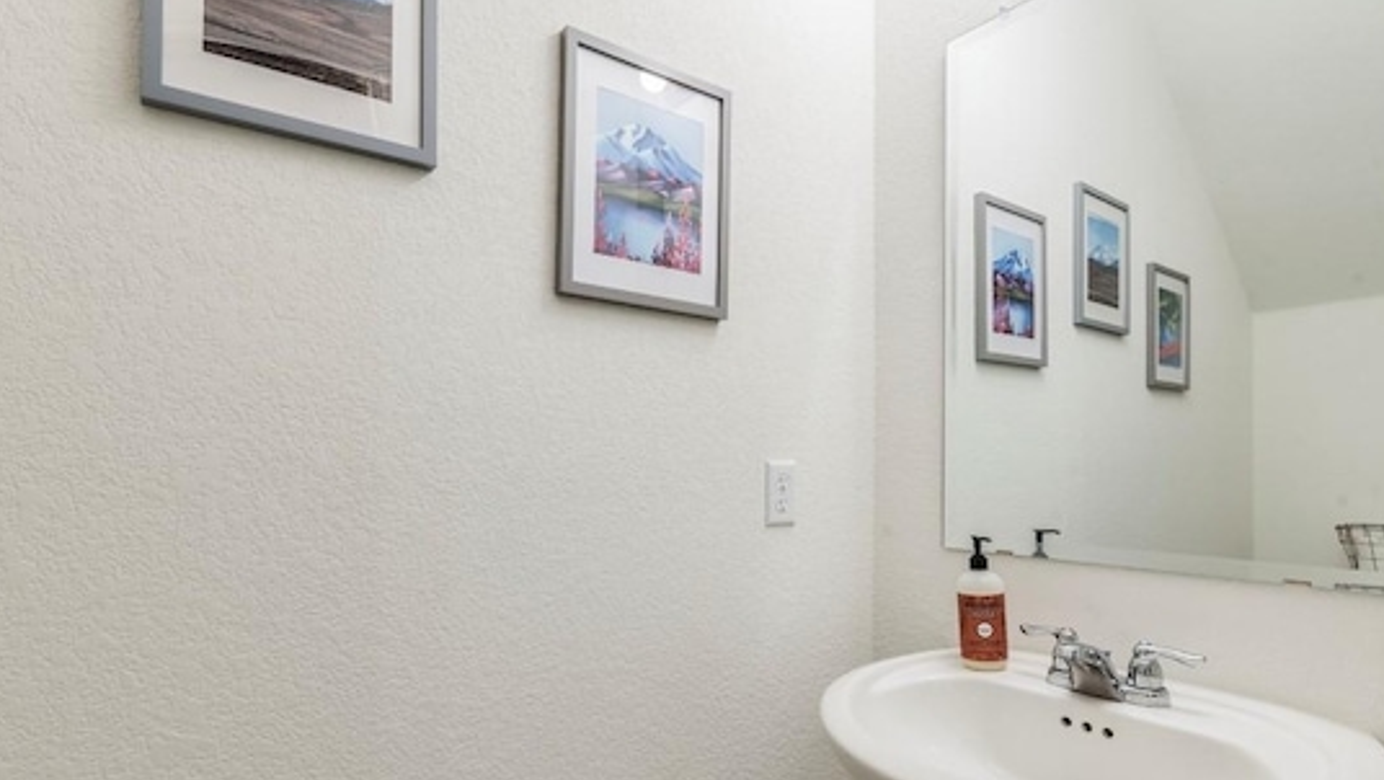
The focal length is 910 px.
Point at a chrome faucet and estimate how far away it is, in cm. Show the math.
Location: (1101, 667)
Opposite edges: (1023, 631), (1201, 662)
Size in pixels = sqrt((1201 - 1023)**2 + (662 - 631)**2) = 181 px
Physical size ~ 23.5 cm
Distance = focal length * physical size / size in pixels = 910 * 23.5 / 181 = 118.1 cm
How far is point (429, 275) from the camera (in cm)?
112.6
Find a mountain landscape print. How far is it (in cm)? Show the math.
Location: (646, 184)
Opposite edges: (628, 96), (662, 267)
Size in pixels = sqrt((662 - 628)**2 + (267 - 96)**2) = 174 px
Physical size ~ 24.7 cm
Distance = focal length * physical size / size in pixels = 910 * 24.7 / 174 = 129.2 cm
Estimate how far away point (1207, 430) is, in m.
1.21
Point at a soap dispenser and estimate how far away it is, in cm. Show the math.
Location: (982, 615)
Opposite edges: (977, 538), (985, 670)
Size in pixels = sqrt((985 - 977)**2 + (670 - 538)**2) = 132 px
Physical size ~ 19.2 cm
Distance = focal length * physical size / size in pixels = 910 * 19.2 / 132 = 132.4 cm
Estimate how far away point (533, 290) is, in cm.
120.4
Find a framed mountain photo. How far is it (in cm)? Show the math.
Location: (641, 182)
Opposite edges: (618, 47), (664, 308)
Size in pixels = sqrt((664 - 618)**2 + (308 - 47)**2) = 265 px
Physical size ~ 37.6 cm
Distance = focal length * physical size / size in pixels = 910 * 37.6 / 265 = 129.1 cm
